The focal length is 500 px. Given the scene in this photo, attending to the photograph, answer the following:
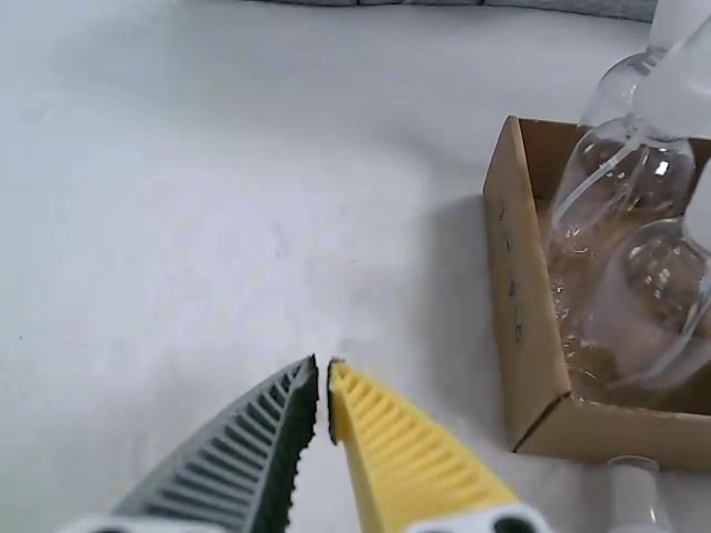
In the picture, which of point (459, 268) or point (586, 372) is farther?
point (459, 268)

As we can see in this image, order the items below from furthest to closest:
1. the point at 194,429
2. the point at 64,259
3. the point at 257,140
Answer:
the point at 257,140 > the point at 64,259 > the point at 194,429

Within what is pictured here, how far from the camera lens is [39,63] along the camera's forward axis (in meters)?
0.33

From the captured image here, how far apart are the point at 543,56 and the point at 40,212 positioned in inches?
13.66

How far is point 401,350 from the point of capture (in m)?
0.22

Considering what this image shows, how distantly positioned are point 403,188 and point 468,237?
0.05 meters

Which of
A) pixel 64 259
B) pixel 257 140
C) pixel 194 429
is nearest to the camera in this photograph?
pixel 194 429

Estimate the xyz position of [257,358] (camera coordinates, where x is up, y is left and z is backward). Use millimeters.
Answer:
(-38, 42, -211)

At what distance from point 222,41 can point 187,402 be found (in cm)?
26.7

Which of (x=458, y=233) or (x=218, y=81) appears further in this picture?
(x=218, y=81)

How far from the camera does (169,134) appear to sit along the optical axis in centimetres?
29.2

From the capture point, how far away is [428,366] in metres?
0.21

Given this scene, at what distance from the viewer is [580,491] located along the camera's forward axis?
0.19m

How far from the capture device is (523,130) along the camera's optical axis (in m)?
0.25

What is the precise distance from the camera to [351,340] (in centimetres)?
21.9

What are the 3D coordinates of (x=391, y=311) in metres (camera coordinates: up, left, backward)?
(-0.020, -0.016, -0.230)

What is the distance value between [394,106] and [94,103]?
0.18 meters

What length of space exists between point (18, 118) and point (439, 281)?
0.26m

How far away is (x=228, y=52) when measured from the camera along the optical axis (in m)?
0.35

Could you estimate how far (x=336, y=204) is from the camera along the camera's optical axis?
0.27 m

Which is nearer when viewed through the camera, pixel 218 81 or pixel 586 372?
pixel 586 372

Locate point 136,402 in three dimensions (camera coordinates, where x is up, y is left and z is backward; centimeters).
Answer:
(-5.3, 8.6, -19.6)

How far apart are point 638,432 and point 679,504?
0.140 feet
